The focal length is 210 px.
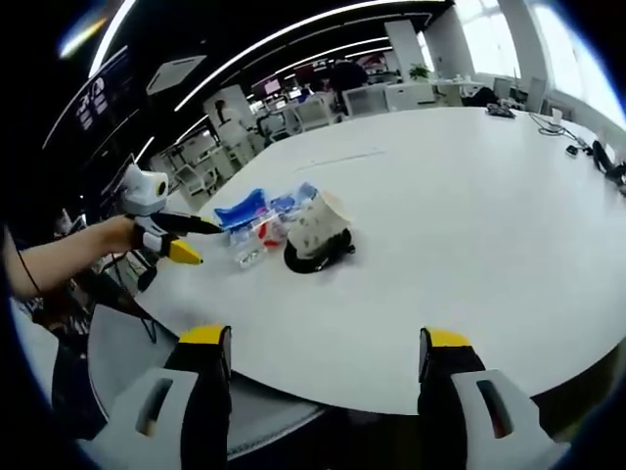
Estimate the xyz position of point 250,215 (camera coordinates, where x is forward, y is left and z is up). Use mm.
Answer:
(449, 163, 52)

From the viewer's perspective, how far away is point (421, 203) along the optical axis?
12.48 inches

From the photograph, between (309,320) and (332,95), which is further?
(332,95)

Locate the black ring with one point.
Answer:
(312, 262)

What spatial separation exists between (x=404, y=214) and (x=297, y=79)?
11.451 ft

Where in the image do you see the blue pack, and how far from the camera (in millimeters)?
(243, 209), 454 millimeters

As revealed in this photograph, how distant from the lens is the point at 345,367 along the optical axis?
0.176 meters

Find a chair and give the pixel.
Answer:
(117,352)

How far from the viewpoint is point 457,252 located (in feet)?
0.737

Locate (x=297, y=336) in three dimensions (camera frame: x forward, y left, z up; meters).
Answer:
(0.222, 0.029, -0.114)

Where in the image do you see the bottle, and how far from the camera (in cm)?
[248,255], 36.4 cm

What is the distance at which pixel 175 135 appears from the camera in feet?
12.931

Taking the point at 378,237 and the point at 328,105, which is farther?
the point at 328,105

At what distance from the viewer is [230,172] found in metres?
3.355

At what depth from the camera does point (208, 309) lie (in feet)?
0.992

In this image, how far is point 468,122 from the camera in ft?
1.774

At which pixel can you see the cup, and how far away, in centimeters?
[318, 223], 26.0 centimeters

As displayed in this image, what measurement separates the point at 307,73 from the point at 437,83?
2.075m

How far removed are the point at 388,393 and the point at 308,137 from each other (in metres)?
1.055

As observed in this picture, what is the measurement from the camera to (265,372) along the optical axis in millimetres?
195

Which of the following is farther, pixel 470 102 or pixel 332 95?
pixel 332 95

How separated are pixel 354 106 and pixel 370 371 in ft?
6.929
